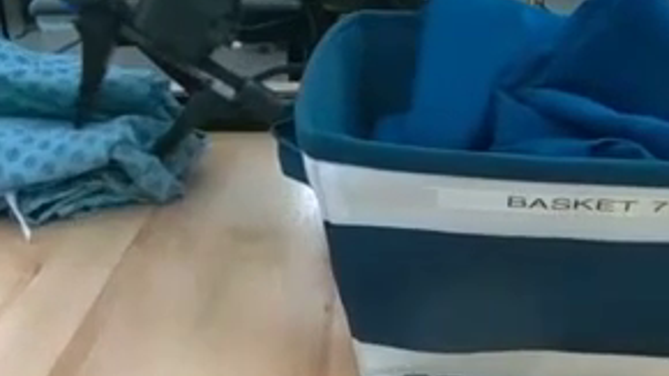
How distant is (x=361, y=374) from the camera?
33.7cm

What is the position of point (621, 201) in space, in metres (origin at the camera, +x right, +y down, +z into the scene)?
(0.103, 0.005, 0.264)

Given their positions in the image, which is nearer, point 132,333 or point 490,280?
point 490,280

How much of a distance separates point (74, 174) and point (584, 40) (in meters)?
0.35

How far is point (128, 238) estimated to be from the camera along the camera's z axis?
1.669 ft

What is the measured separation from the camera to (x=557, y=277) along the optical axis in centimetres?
28.7

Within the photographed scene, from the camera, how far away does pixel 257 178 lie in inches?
23.96

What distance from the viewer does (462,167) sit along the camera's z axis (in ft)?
0.86

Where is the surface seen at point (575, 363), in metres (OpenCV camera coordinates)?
(0.106, 0.077, 0.317)

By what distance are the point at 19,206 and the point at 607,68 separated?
15.65 inches

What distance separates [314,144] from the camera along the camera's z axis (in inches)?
11.21

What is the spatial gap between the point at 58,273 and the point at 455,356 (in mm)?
266

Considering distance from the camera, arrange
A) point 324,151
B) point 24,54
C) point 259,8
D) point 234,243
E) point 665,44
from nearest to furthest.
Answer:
1. point 324,151
2. point 665,44
3. point 234,243
4. point 24,54
5. point 259,8

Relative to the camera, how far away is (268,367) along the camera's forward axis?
0.37m

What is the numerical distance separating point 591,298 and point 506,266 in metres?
0.04

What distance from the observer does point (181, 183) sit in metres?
0.58

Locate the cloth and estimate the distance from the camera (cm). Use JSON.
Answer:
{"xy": [21, 146], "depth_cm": 54.3}

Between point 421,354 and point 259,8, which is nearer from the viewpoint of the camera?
point 421,354
